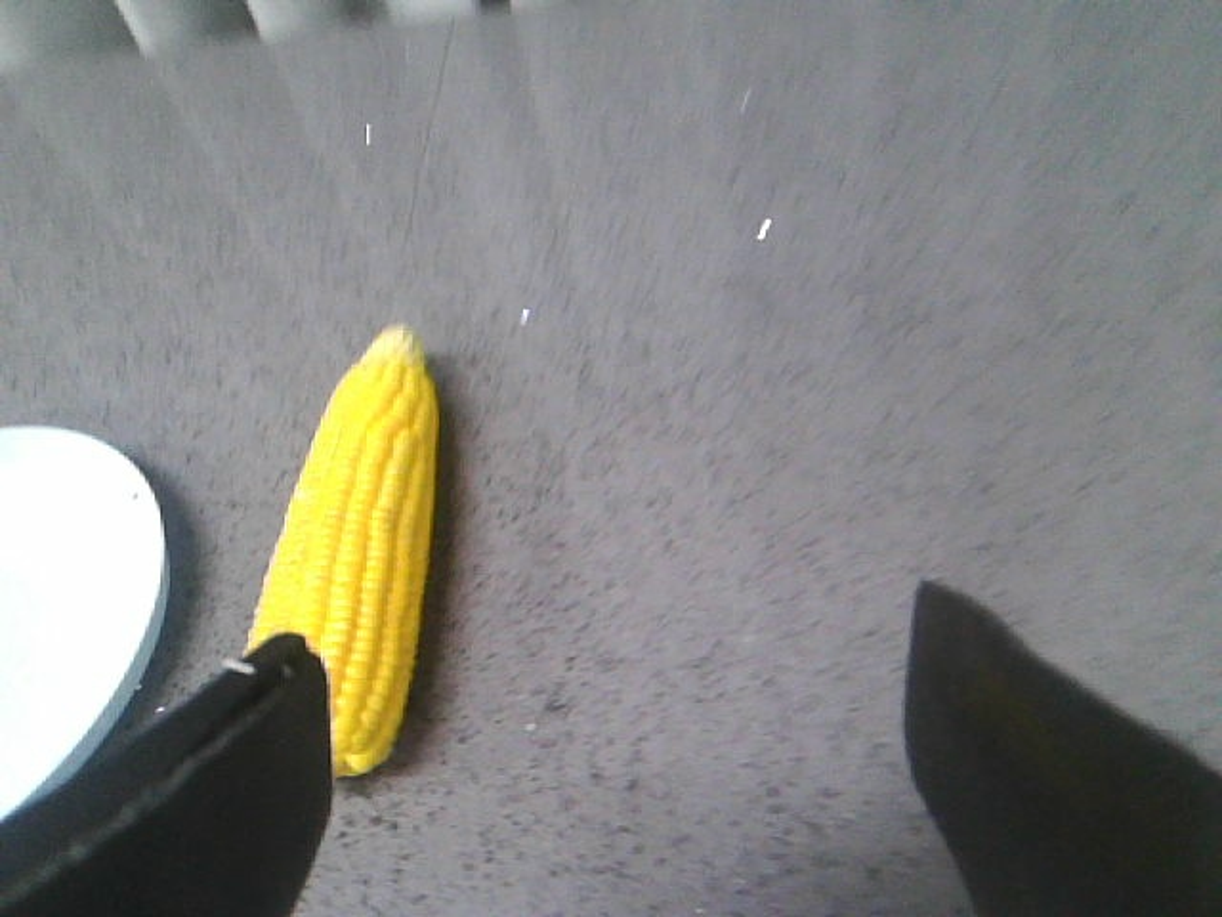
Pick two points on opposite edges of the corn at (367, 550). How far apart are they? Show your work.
Physical size ≈ 4.8 cm
Opposite edges: (283, 532), (427, 563)
Apparent size = √((427 − 283)² + (563 − 532)²) = 147 px
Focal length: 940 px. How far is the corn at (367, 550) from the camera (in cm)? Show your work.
Depth = focal length × physical size ÷ apparent size = 940 × 4.8 ÷ 147 = 30.7 cm
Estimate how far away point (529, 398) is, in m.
0.39
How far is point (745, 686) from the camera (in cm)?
30.1
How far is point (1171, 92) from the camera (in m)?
0.46
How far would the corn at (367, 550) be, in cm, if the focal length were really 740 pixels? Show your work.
Depth = focal length × physical size ÷ apparent size = 740 × 4.8 ÷ 147 = 24.2 cm
